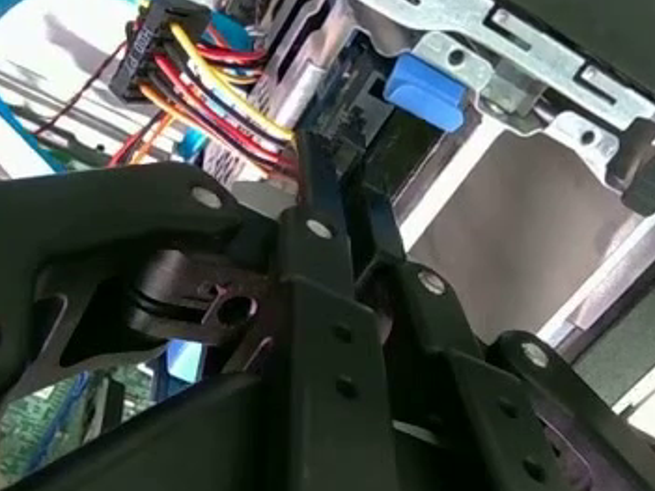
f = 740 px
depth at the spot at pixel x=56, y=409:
0.383 metres
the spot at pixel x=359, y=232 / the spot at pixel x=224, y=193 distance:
0.034 metres
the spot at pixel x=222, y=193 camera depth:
0.119 metres
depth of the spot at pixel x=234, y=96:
0.155 metres
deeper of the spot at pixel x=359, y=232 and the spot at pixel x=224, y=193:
The spot at pixel x=359, y=232
